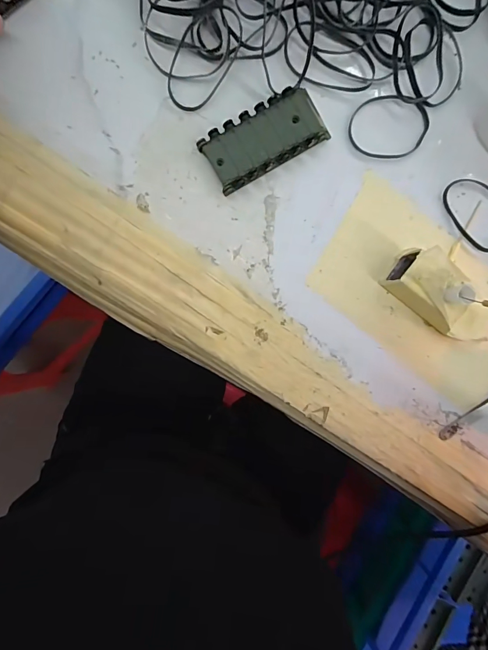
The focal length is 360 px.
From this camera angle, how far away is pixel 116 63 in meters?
0.261

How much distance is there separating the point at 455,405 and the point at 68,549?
1.356 feet

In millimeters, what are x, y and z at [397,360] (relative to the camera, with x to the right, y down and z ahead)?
(130, 30, 303)

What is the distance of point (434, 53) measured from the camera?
0.939 feet

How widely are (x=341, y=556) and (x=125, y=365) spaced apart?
0.475m

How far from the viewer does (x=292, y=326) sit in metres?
0.287

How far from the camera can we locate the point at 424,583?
448 millimetres

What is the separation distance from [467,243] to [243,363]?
0.705ft

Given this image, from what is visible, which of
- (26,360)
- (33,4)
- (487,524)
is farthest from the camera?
(26,360)

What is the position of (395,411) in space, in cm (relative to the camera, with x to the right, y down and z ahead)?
(12.8, 7.4, 30.4)

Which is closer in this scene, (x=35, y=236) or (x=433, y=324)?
(x=35, y=236)

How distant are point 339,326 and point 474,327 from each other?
100mm

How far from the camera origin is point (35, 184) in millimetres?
253

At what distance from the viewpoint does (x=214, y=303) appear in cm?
27.6

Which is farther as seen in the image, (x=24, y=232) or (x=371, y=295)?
(x=371, y=295)

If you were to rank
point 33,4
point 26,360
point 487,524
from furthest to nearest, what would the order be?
point 26,360 > point 487,524 > point 33,4

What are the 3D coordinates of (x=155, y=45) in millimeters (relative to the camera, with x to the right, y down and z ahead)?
(-64, -202, 259)

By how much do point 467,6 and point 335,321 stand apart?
0.923 feet

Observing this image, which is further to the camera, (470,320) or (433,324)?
(433,324)

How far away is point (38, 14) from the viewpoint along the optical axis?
253 millimetres

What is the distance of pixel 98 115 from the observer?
0.262 metres

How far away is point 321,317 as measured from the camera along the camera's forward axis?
0.952ft

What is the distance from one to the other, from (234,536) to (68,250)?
35.7 cm
